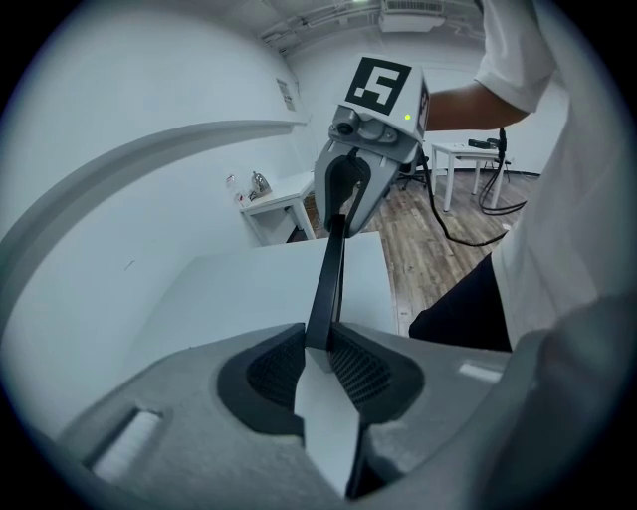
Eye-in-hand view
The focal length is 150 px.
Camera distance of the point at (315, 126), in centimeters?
I'd say 261.8 centimeters.
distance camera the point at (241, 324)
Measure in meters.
About 0.319 meters.
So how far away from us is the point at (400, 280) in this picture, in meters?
Estimated at 1.090 meters.
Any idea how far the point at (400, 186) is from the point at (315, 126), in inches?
About 85.0 inches, straight-line.
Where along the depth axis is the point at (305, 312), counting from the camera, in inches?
I'd estimate 12.1 inches.
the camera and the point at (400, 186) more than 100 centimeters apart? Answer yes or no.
Yes.
